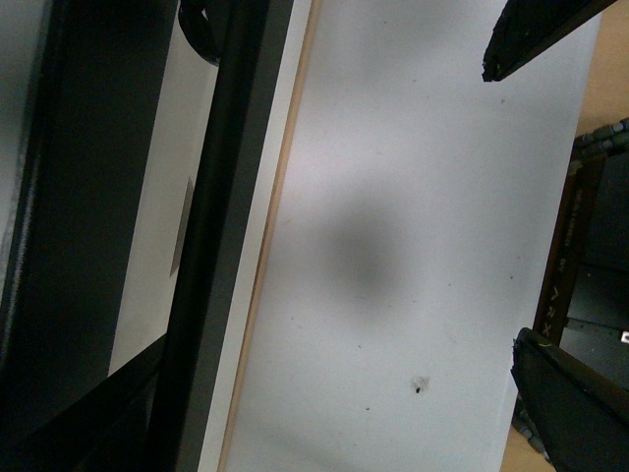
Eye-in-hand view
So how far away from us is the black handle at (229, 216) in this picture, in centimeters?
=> 7 centimeters
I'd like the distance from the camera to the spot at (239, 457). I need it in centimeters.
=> 24 centimeters
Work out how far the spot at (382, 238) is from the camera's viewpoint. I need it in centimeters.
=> 23 centimeters
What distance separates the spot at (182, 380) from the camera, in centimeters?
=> 7 centimeters
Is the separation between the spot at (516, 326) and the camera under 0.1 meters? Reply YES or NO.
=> NO
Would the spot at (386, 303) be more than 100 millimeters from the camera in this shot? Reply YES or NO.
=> YES
